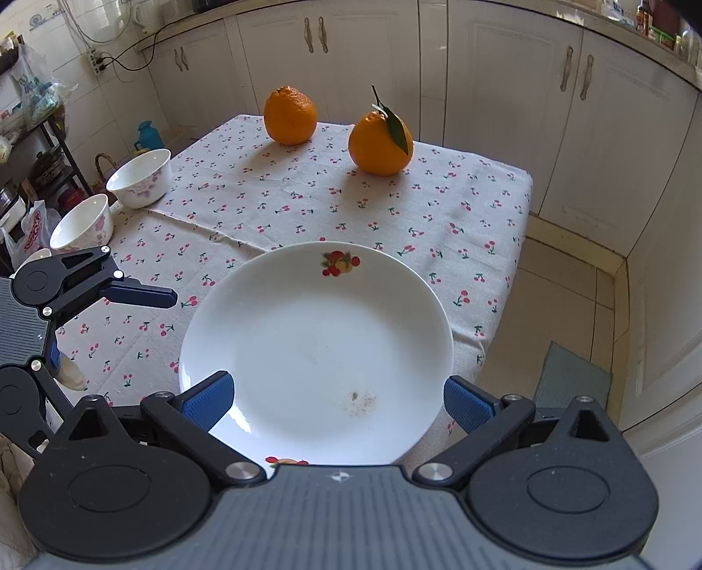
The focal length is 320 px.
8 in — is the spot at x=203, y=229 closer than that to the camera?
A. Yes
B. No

B. No

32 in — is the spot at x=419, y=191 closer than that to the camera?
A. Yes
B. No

A. Yes

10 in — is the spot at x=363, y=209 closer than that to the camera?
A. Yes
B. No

B. No

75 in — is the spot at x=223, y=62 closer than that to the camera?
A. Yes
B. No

A. Yes

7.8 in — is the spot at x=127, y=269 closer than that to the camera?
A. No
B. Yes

A. No

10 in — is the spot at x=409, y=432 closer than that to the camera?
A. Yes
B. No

A. Yes

